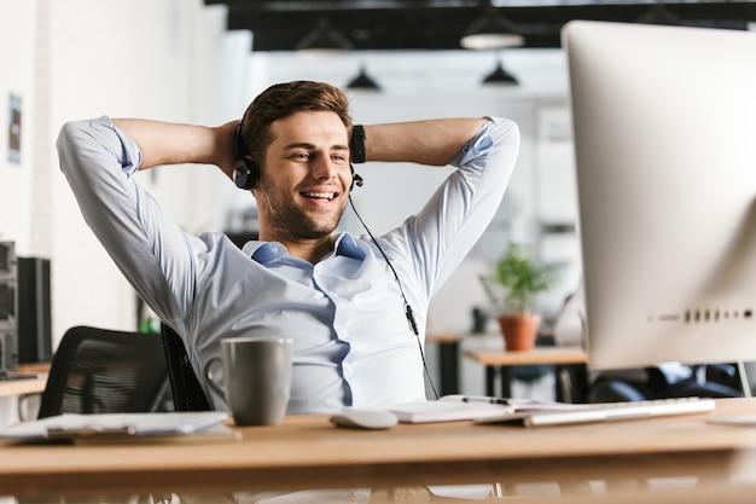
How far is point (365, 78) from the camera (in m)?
9.180
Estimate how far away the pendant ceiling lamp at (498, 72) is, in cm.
913.3
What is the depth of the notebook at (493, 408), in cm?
131.0
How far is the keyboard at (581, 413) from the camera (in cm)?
124.3
